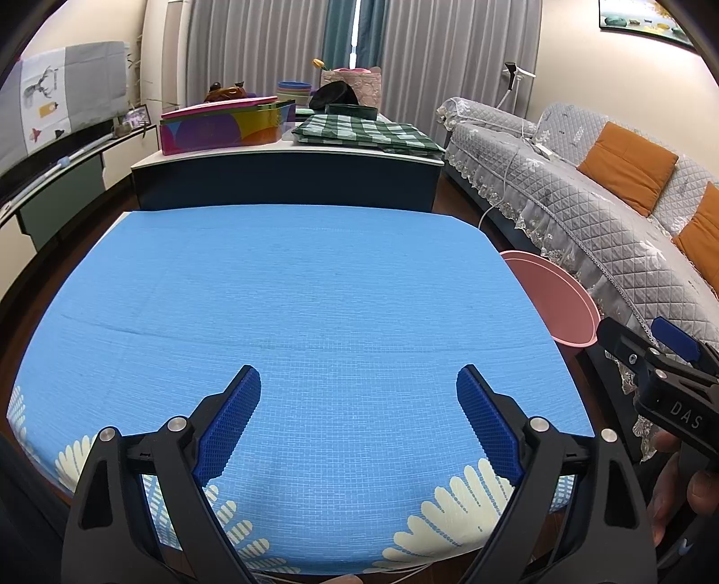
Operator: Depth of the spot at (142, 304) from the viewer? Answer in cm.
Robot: The spot at (142, 304) sits about 25.0 cm away.
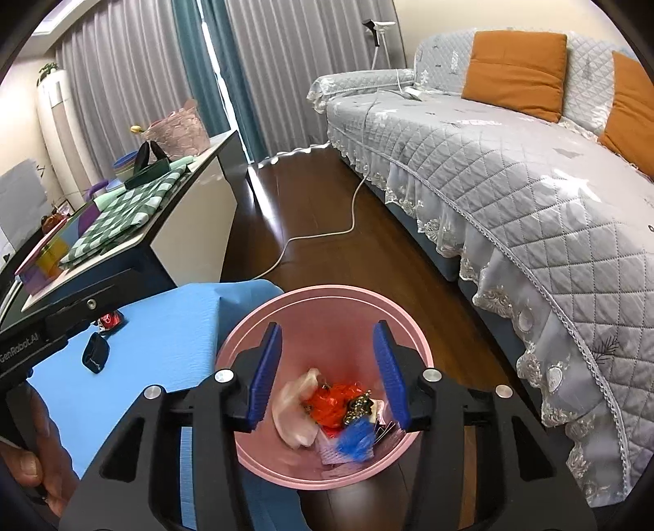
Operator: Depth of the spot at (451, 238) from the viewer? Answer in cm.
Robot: The spot at (451, 238) sits about 47.1 cm away.
